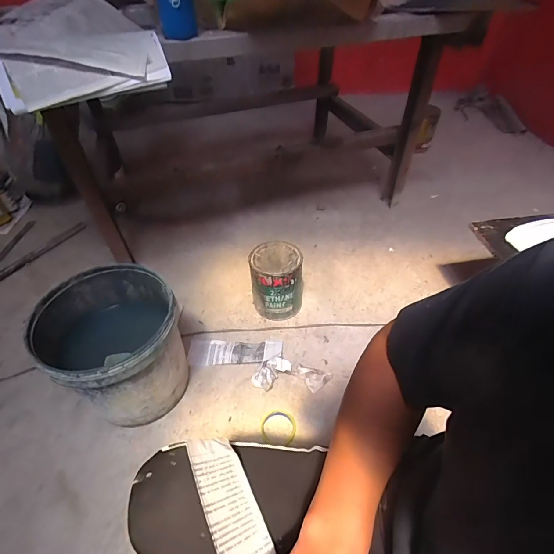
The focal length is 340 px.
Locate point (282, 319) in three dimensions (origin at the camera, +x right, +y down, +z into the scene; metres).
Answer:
(0.019, 0.138, 1.121)

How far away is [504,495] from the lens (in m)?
0.228

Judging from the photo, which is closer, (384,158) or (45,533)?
(45,533)

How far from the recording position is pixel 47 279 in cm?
130.0

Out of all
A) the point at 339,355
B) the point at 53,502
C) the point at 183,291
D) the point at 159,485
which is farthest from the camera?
the point at 183,291

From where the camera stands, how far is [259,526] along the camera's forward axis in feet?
1.173

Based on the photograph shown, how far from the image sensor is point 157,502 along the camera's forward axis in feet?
1.250

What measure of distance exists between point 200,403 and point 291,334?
33.8 centimetres

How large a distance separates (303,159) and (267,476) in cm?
116.7

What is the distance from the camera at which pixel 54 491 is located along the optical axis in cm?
78.2

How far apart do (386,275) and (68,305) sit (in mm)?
1010

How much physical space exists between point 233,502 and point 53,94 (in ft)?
2.536

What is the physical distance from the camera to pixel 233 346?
1.046 metres

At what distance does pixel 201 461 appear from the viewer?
0.358 meters

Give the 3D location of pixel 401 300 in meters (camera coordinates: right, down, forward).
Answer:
(0.421, 0.080, 1.167)

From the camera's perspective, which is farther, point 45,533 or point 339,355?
point 339,355

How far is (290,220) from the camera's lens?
156.9cm

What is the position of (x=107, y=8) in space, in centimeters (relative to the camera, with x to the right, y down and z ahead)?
(-47.8, -75.8, 96.9)

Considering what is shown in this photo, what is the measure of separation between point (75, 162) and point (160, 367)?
2.025 ft

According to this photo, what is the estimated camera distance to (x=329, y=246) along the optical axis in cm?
137.2

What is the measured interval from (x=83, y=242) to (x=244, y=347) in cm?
90.8

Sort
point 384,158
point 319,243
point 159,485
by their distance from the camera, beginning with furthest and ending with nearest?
point 384,158 → point 319,243 → point 159,485

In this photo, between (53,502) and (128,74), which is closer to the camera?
(128,74)
